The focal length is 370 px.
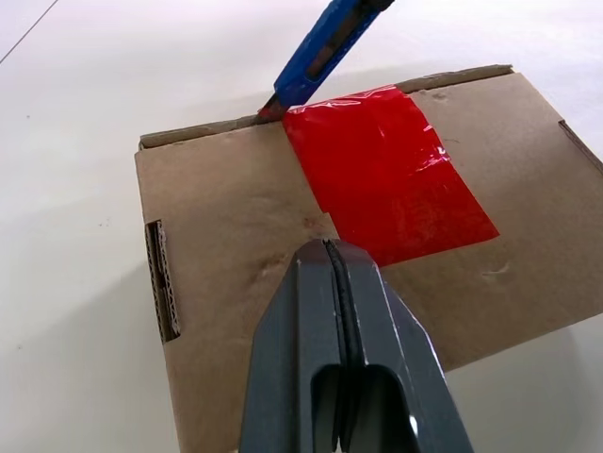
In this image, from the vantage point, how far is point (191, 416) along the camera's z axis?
0.09 m

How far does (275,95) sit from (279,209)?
46mm

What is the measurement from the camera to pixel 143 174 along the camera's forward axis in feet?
0.41

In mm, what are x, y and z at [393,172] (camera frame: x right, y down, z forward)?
(30, -18, 123)

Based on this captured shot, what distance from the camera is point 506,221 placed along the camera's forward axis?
115 mm

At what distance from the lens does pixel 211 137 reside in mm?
131

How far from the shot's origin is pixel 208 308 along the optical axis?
9.8cm

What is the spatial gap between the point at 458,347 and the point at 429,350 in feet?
0.13

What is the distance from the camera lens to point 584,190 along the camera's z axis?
12.1cm

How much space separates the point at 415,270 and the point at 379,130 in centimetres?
5.4

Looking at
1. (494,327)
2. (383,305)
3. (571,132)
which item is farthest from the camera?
(571,132)

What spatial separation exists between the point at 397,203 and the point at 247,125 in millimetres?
61

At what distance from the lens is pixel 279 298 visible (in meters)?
0.07

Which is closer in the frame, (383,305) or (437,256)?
(383,305)

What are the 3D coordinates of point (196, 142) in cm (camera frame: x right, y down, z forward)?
(-3.7, -3.0, 13.0)

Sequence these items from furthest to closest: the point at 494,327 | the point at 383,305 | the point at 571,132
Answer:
1. the point at 571,132
2. the point at 494,327
3. the point at 383,305

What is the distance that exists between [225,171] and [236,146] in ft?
0.04

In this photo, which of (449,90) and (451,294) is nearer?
(451,294)

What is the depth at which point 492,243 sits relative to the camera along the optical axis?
11.1 centimetres

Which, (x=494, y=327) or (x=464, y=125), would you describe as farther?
(x=464, y=125)

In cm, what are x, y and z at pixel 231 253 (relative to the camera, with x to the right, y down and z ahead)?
(-2.0, 0.7, 10.7)

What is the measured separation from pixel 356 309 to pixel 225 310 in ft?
0.15

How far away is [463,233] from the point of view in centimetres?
11.3
